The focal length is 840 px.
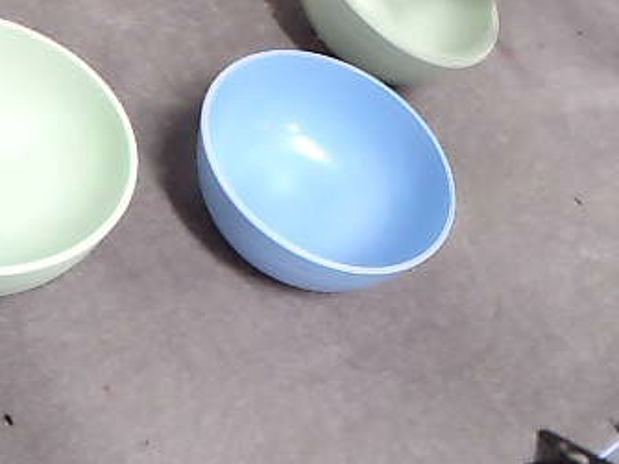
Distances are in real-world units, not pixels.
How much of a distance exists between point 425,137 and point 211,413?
19.4cm

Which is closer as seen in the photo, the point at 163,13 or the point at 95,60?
the point at 95,60

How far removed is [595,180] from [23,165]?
395 millimetres

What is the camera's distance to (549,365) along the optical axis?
0.483 m

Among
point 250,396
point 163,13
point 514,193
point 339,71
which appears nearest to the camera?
point 250,396

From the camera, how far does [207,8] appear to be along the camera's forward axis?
1.784 feet

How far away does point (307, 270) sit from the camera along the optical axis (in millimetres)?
391

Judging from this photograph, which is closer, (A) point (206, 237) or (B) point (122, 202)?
(B) point (122, 202)

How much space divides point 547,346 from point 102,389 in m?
0.262

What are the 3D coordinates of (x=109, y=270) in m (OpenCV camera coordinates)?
(-0.096, 0.019, 0.400)

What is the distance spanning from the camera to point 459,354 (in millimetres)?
460

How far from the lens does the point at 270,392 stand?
39.6 cm

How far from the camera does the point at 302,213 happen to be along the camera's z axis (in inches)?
18.23

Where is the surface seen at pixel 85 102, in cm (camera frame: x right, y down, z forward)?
(-10.5, -6.1, 39.2)

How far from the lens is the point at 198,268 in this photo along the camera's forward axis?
42.2 cm

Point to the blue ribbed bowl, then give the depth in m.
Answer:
(327, 167), 0.484 m

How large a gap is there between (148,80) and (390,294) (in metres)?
0.185

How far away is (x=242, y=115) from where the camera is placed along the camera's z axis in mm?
452
